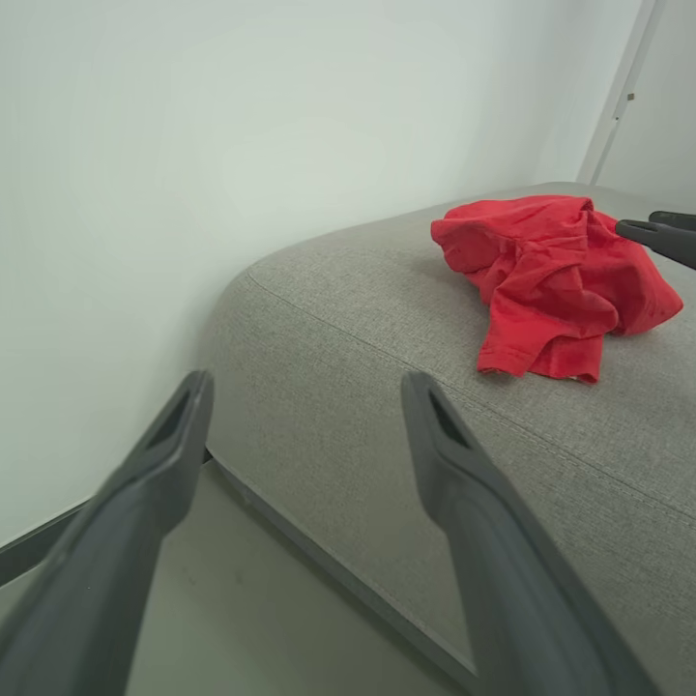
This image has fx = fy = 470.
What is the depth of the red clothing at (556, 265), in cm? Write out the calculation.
Physical size ≈ 14.7 cm
Endpoints: (532, 196), (596, 381)
Size in the image = sqrt((596 - 532)^2 + (381 - 196)^2) = 196 px
Depth = focal length * physical size / size in the image = 470 * 14.7 / 196 = 35.2 cm
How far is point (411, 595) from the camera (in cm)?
40.0
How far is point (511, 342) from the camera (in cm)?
33.0
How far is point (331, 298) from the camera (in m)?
0.419
